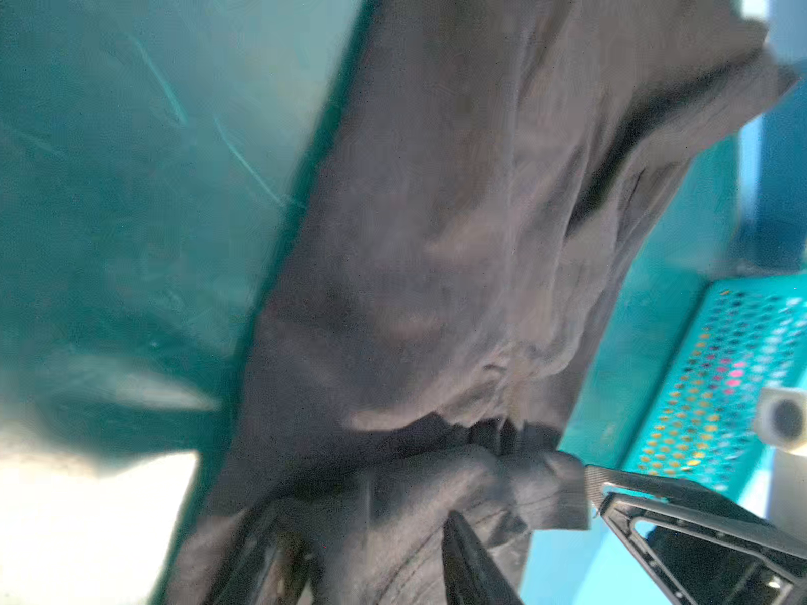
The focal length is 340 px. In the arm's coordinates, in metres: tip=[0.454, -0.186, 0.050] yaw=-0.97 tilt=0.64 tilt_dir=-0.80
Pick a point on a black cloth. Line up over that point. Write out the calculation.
Black cloth: at (530, 120)
Spot straight below the gripper: (325, 453)
Offset right in the image ≈ 0.080 m
Offset up in the image ≈ 0.097 m
Image right, in the arm's axes = (cos(yaw), sin(yaw)) = (cos(-0.97), sin(-0.97)) = (0.565, -0.825)
Image up, in the arm's axes = (-sin(yaw), cos(yaw)) = (0.825, 0.565)
Move = offset right × image right + offset up × image up = 0.080 × (0.565, -0.825) + 0.097 × (0.825, 0.565) = (0.125, -0.011) m
New position = tip + move = (0.454, -0.186) + (0.125, -0.011) = (0.579, -0.197) m
Length of the move = √(0.125² + (-0.011)²) = 0.125 m
Lined up before the move (within 0.02 m)? 0.125 ≥ 0.02, so no
